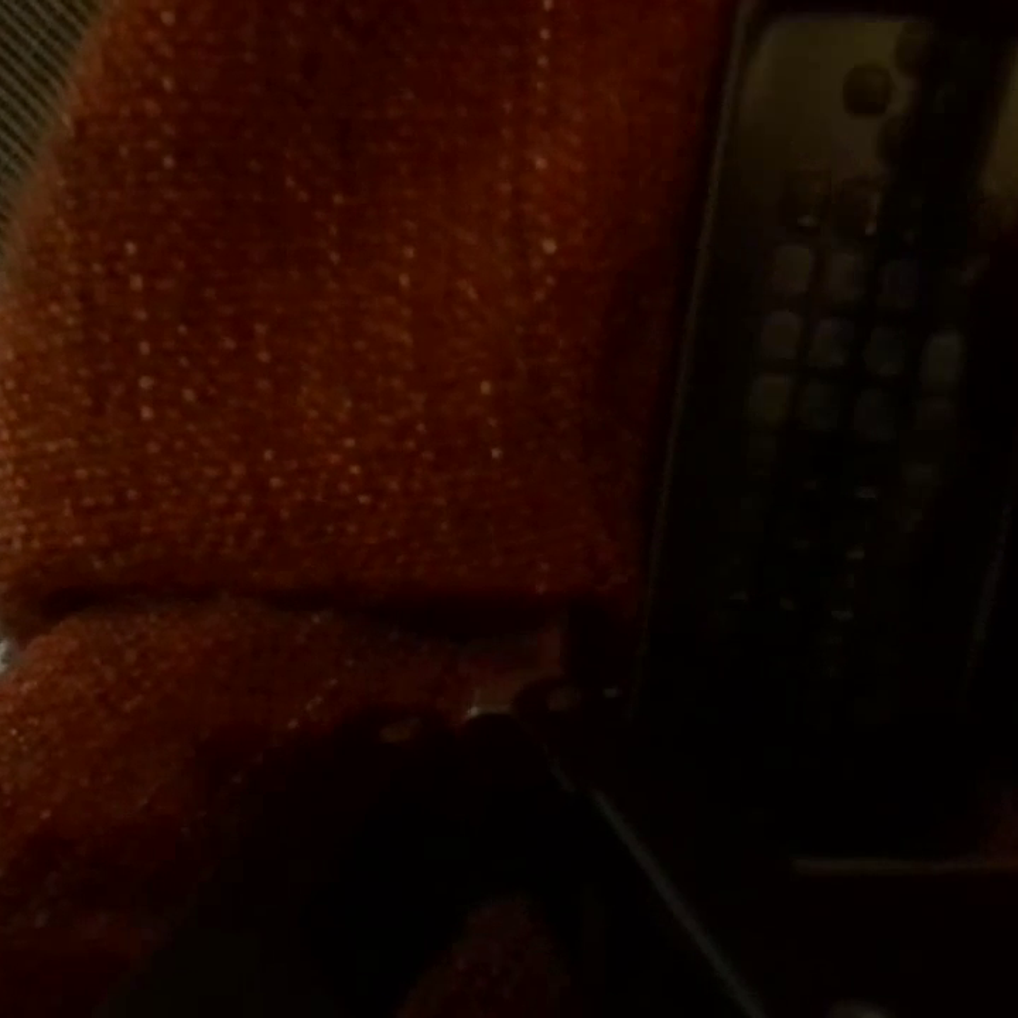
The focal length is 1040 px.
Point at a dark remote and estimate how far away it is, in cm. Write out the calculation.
Location: (853, 405)
Edges: (679, 383), (1017, 443)
Size in pixels = sqrt((1017 - 679)^2 + (443 - 383)^2) = 343 px
True size ≈ 4.6 cm
Distance from the camera = focal length * true size / size in pixels = 1040 * 4.6 / 343 = 13.9 cm
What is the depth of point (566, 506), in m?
0.146
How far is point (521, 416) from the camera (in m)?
0.142
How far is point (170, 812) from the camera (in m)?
0.165
